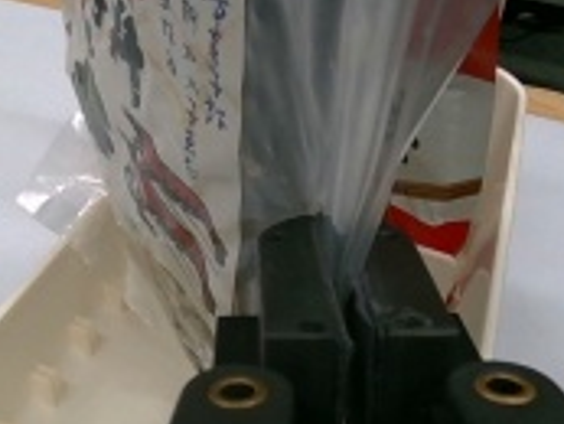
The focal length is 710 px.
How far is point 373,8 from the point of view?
0.087 metres

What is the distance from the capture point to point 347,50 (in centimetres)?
9.1

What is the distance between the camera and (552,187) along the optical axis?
40.4cm

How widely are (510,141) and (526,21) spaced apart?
203.7 centimetres

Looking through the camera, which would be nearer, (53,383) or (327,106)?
(327,106)

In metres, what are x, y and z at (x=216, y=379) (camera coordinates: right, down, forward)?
(-0.007, 0.017, 0.070)

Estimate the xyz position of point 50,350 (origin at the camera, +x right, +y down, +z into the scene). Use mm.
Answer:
(-82, 49, 250)

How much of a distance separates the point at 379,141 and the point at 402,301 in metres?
0.023

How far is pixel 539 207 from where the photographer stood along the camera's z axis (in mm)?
389

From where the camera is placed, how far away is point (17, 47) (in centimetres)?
45.1

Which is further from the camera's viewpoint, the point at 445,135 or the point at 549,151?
the point at 549,151

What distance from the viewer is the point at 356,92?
0.093 m

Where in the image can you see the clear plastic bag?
(363,14)

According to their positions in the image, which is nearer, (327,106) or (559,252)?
(327,106)

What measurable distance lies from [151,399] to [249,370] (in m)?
0.202

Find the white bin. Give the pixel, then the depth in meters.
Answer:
[70,386], 0.257 meters

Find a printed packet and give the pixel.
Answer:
(148, 79)

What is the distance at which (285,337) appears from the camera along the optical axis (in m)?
0.076

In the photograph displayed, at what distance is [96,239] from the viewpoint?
0.872 feet

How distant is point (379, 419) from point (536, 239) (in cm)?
31.3
